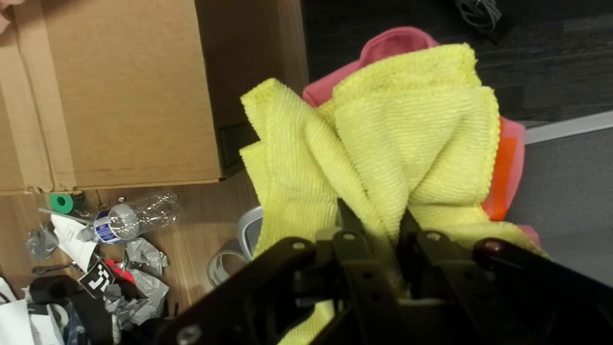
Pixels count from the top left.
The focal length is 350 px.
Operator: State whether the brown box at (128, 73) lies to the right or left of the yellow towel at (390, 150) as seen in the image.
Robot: Left
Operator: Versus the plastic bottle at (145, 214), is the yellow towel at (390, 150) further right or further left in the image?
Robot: Right
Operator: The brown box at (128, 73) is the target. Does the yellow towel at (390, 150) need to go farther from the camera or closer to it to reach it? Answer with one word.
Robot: Farther
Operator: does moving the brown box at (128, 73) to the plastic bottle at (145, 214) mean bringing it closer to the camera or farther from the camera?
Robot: Farther
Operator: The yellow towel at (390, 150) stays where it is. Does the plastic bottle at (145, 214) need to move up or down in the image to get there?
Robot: Up
